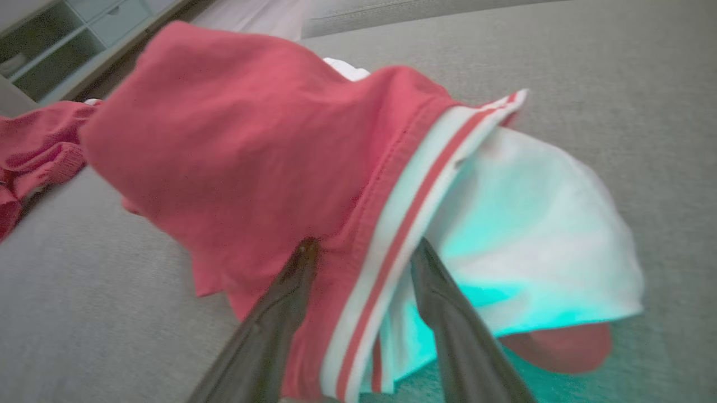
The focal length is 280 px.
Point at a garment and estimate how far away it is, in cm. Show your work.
Pixel: (262, 153)
Opposite edges: (108, 99), (414, 247)
Apparent span = √((414 - 108)² + (247 - 99)²) = 340 px
Actual span ≈ 11.1 cm
Depth = focal length × actual span / apparent span = 280 × 11.1 / 340 = 9.1 cm
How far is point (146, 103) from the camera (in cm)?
8.9
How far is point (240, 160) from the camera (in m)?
0.090
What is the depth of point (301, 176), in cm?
9.4
